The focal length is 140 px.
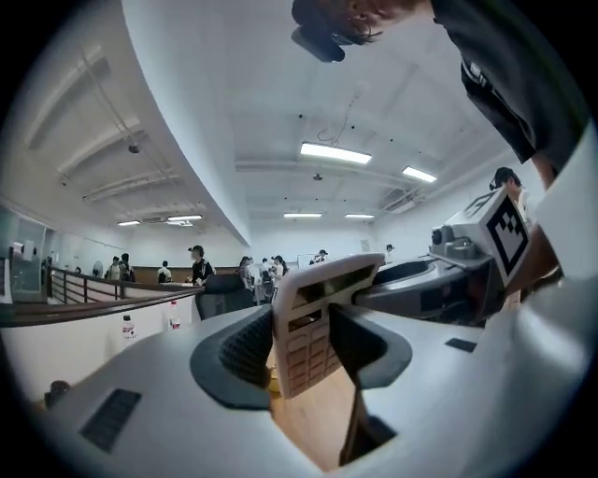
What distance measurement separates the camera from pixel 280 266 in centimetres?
304.9

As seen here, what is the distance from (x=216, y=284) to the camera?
1.119 m

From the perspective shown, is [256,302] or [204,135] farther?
[256,302]

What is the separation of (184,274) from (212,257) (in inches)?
48.02

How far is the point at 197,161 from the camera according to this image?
46.43 inches

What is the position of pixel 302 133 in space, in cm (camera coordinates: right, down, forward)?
(6.8, -199.6, 231.7)

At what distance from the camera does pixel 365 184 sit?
3905mm

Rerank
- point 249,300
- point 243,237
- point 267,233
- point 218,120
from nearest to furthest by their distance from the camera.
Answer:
1. point 249,300
2. point 218,120
3. point 243,237
4. point 267,233

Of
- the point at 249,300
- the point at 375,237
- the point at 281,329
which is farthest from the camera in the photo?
the point at 375,237

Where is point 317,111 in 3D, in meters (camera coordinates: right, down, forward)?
(0.315, -2.149, 1.906)

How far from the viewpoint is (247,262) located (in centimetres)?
318.8

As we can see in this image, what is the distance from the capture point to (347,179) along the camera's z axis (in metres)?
3.466

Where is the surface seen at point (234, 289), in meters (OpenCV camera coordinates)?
(-0.600, 0.489, 1.193)

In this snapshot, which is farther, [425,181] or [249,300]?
[425,181]

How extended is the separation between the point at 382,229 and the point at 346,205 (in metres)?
2.076

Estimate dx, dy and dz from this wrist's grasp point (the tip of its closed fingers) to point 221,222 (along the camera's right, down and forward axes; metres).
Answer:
(-1.503, -0.342, 2.421)

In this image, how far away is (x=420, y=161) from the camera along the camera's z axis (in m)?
2.877

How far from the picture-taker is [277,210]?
4.757 meters

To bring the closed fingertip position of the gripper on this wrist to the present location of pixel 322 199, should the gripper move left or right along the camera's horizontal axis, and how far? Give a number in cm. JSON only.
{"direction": "right", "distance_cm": 81.0}

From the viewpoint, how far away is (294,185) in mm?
3802

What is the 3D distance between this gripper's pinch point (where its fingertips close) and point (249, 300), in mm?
1327

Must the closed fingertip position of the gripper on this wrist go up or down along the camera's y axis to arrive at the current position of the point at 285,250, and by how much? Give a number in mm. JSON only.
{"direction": "down", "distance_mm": 439}

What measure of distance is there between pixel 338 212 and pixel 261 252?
3.425m

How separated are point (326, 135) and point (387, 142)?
4.717ft

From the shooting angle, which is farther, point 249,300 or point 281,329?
point 249,300

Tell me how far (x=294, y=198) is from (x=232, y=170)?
7.347 feet

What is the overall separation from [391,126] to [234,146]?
3.184m
